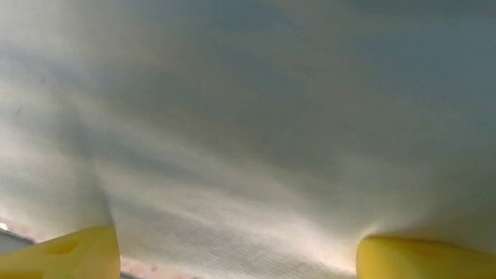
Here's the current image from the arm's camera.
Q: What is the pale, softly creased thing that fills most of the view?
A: A piece of cloth
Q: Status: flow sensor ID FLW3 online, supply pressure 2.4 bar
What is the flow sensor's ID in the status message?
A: The flow sensor's ID is FLW3.
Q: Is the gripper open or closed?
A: The gripper is open, with its two yellow fingers well apart.
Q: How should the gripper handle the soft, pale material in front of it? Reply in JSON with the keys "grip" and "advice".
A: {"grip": "gentle pinch", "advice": "Gather a fold between the fingers and lift slowly so it doesn't snag or slip."}
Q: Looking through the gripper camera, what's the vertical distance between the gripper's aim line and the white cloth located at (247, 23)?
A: up by 54 millimeters
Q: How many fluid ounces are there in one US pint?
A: There are 16 US fluid ounces in one US pint.
